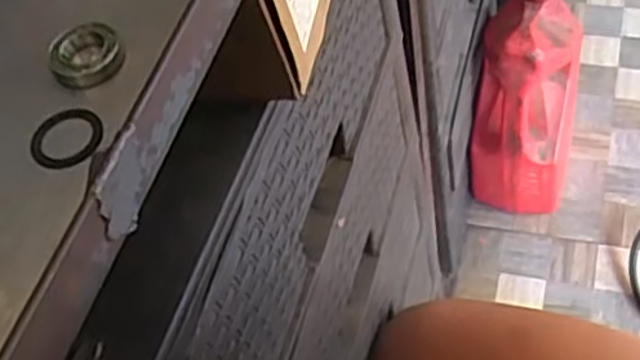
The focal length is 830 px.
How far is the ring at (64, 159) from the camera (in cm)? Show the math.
Opposite edges: (30, 139), (102, 139)
Real size ≈ 2.4 cm
Size in the image = 102 - 30 = 72 px
Distance from the camera = focal length × real size / size in the image = 830 × 2.4 / 72 = 27.7 cm
